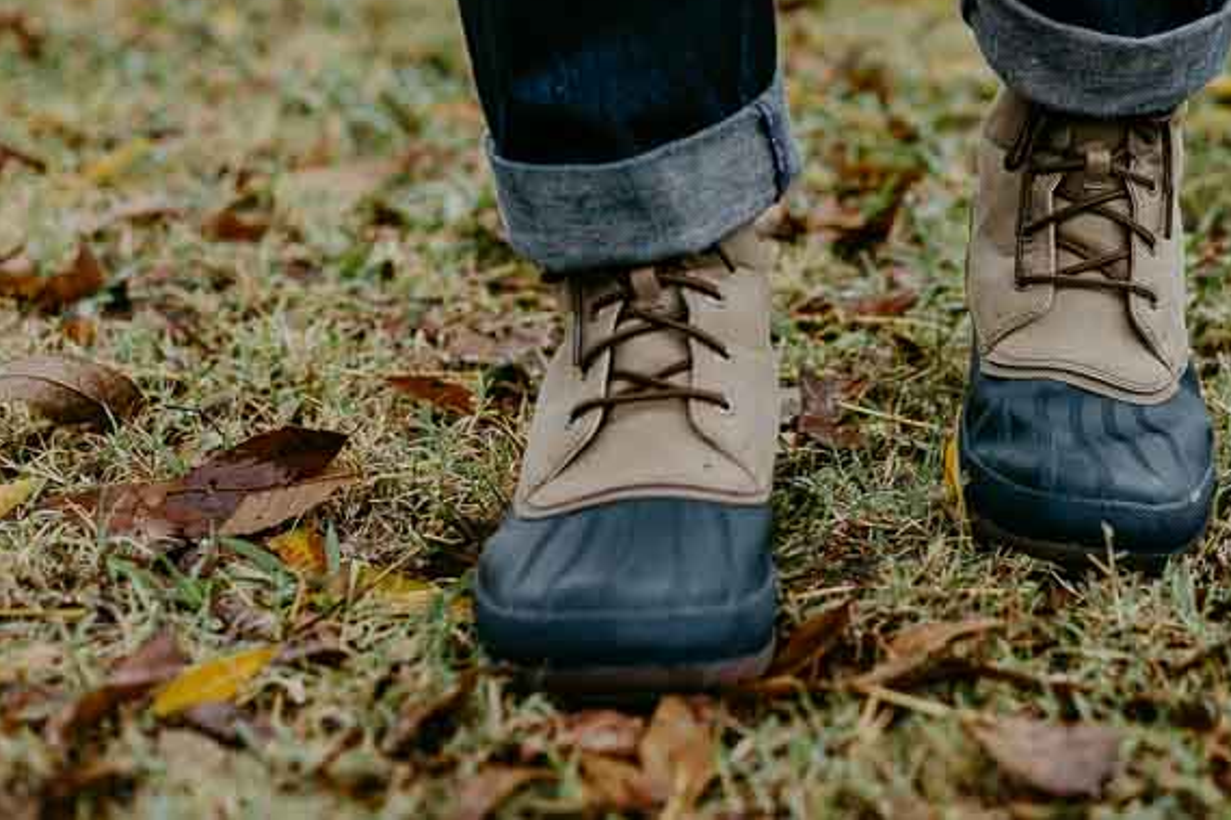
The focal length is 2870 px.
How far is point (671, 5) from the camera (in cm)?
105.0
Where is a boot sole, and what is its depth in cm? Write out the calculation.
Position in the image: (641, 678)
Edges: (518, 680), (769, 667)
Span in pixels = √((769 - 518)² + (680 - 667)²) = 251 px
Real span ≈ 9.0 cm
Depth = focal length × real span / span in pixels = 2870 × 9.0 / 251 = 102.9 cm
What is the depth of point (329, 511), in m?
1.163
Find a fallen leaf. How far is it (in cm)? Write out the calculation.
Position in the image: (228, 490)
Edges: (57, 503), (355, 472)
Span in pixels = √((355 - 57)² + (503 - 472)²) = 300 px
Real span ≈ 12.2 cm
Depth = focal length × real span / span in pixels = 2870 × 12.2 / 300 = 116.7 cm
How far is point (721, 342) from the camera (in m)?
1.094
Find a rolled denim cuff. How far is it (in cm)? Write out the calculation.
Position in the image: (650, 193)
Edges: (509, 232), (799, 154)
Span in pixels = √((799 - 509)² + (232 - 154)²) = 300 px
Real span ≈ 11.2 cm
Depth = focal length × real span / span in pixels = 2870 × 11.2 / 300 = 107.1 cm
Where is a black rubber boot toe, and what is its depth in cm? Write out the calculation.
Position in the image: (632, 596)
Edges: (474, 602), (777, 589)
Span in pixels = √((777 - 474)² + (602 - 589)²) = 303 px
Real span ≈ 10.9 cm
Depth = focal length × real span / span in pixels = 2870 × 10.9 / 303 = 103.2 cm
